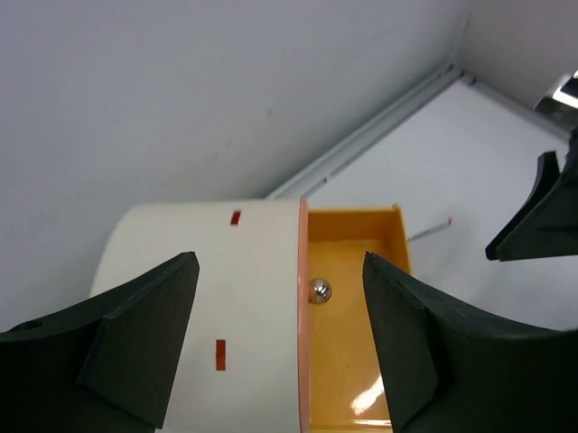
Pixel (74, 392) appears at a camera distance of 6.8 centimeters.
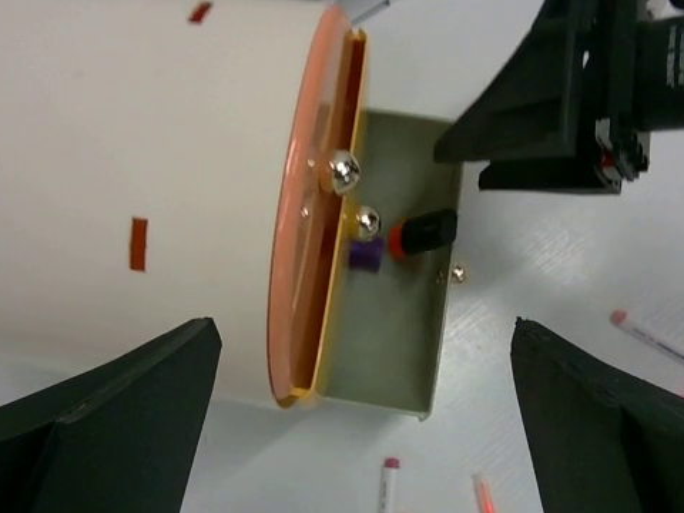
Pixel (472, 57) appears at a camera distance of 52.8 centimeters.
